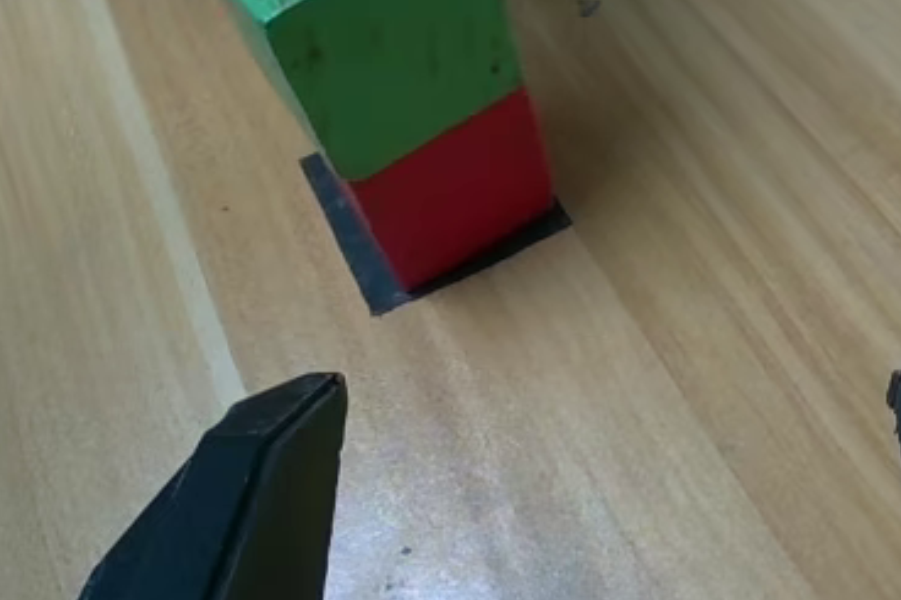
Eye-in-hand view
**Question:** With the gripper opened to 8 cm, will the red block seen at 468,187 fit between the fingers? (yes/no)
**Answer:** Yes

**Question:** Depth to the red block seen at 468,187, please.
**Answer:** 20 cm

